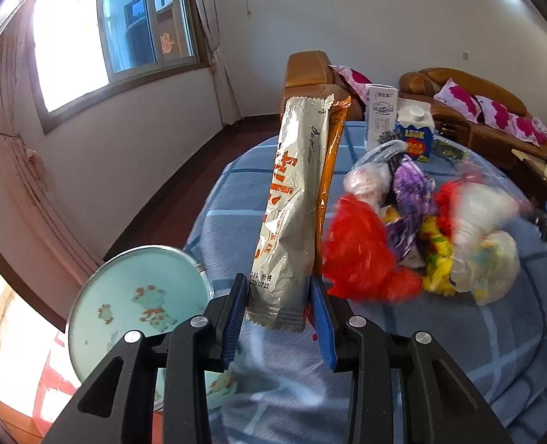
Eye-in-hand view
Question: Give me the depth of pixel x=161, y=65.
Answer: About 1333 mm.

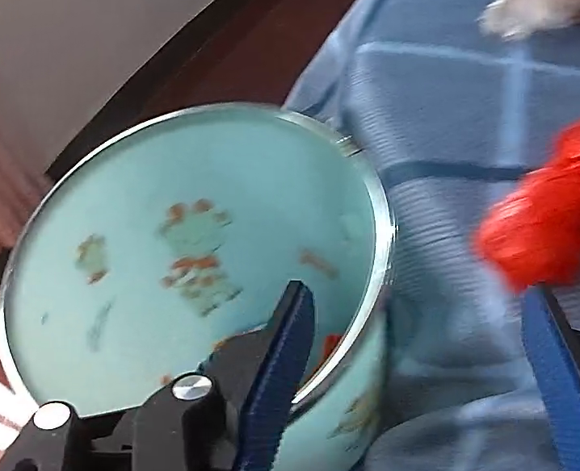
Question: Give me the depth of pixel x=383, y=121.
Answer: About 254 mm.

